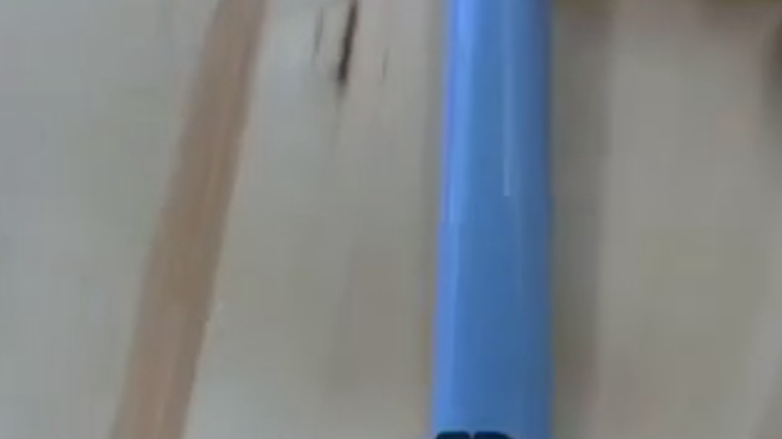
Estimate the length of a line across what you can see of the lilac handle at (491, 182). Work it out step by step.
True size ≈ 1.4 cm
Edges: (443, 182), (547, 182)
Apparent size = 547 - 443 = 104 px
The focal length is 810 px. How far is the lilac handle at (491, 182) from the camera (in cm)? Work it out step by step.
Distance from the camera = focal length * true size / apparent size = 810 * 1.4 / 104 = 10.9 cm
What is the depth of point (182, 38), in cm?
10.9
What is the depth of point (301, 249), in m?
0.12
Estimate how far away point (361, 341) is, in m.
0.12
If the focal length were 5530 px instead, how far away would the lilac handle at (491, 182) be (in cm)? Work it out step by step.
Distance from the camera = focal length * true size / apparent size = 5530 * 1.4 / 104 = 74.4 cm
